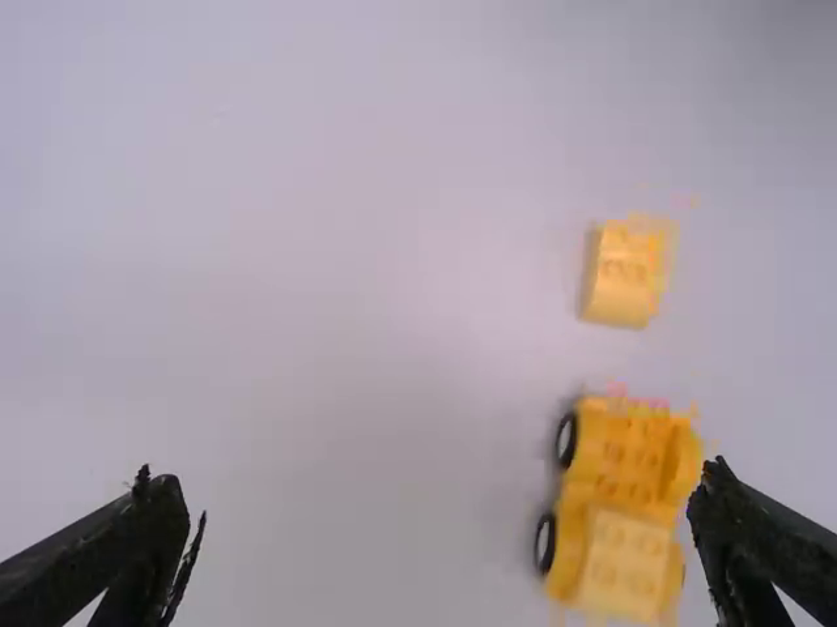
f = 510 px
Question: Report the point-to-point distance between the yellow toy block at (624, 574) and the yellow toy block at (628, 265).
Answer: about 13.4 cm

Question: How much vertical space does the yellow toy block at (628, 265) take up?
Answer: about 2.2 cm

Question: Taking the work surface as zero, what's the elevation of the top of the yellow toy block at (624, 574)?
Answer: about 4.1 cm

